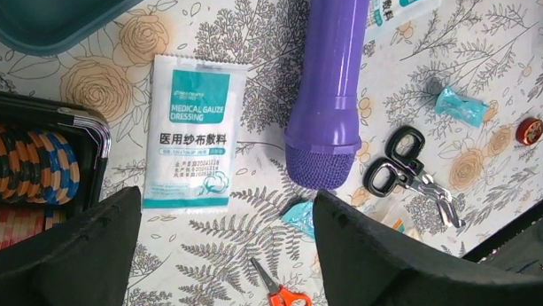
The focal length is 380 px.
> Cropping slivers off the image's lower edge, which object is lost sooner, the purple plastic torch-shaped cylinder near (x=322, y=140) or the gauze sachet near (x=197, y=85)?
the purple plastic torch-shaped cylinder
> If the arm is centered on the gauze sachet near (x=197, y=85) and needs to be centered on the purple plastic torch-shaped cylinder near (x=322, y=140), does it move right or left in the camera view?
right
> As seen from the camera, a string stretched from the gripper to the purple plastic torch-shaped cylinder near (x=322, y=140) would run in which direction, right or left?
right
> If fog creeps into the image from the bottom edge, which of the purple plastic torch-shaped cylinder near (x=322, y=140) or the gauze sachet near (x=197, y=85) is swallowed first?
the purple plastic torch-shaped cylinder
